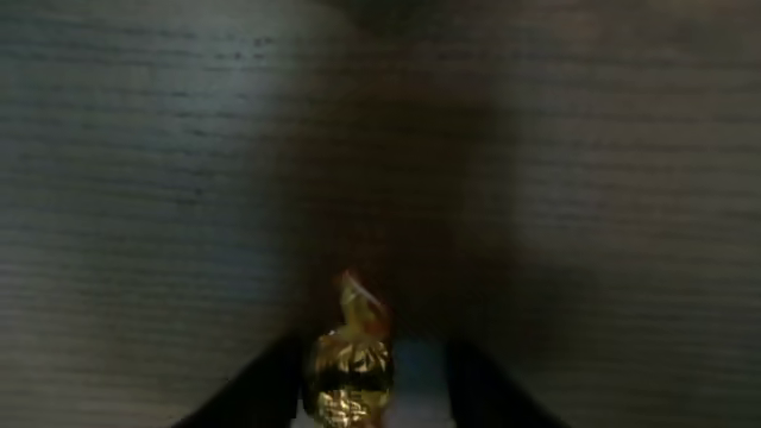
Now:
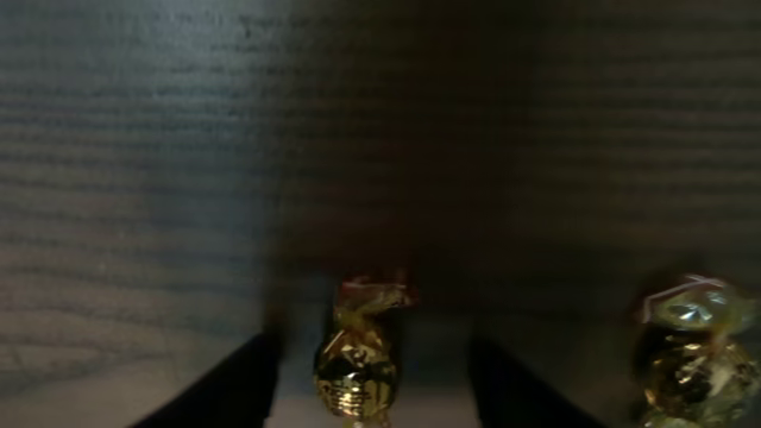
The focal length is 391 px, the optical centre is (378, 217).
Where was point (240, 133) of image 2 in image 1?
out of view
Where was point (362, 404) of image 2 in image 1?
moved
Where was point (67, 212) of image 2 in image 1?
out of view
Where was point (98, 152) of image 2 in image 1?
out of view
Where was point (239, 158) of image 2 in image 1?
out of view
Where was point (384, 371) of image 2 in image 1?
moved
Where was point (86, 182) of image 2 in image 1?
out of view
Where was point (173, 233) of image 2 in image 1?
out of view
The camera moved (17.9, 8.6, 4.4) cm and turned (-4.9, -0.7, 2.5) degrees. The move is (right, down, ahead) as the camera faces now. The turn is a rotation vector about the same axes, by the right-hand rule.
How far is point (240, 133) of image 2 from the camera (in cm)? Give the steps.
Match in image 1: out of view, so can't triangulate
Depth ≈ 7.2 cm
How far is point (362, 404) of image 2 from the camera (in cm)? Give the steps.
Match in image 1: it moved, so can't triangulate
Depth ≈ 7.8 cm
